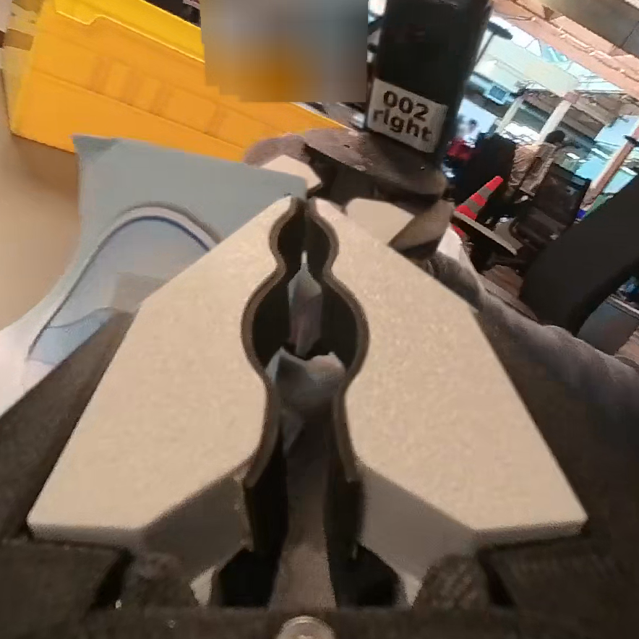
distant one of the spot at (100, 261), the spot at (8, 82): the spot at (8, 82)
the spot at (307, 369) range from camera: 0.315 m
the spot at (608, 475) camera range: 0.073 m
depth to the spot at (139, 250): 0.164 m
